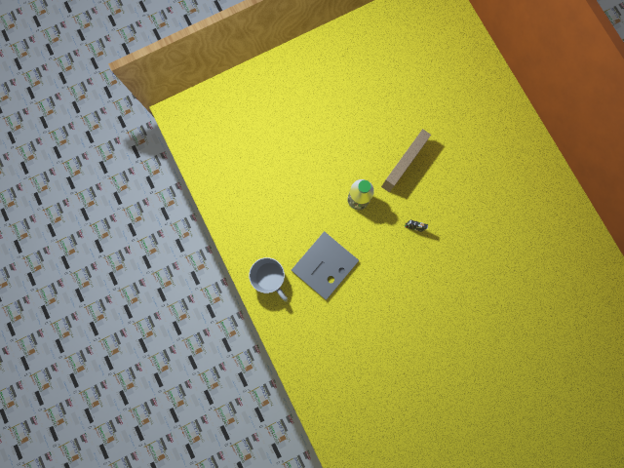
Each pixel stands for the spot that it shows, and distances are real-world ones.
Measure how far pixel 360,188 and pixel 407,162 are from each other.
18 centimetres
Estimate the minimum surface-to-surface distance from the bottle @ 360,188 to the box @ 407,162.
5 centimetres
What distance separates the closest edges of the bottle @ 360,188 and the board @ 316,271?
10 centimetres
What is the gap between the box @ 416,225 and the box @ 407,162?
10 centimetres
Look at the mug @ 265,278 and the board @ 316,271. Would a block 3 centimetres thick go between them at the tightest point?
no
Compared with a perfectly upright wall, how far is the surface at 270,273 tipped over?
90 deg
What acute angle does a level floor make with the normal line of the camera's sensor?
82 deg
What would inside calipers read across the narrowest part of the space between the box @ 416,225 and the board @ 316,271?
16 centimetres
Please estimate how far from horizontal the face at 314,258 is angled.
1 deg
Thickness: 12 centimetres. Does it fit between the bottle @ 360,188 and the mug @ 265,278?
yes
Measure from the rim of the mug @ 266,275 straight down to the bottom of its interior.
8 centimetres
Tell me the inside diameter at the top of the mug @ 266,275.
9 centimetres
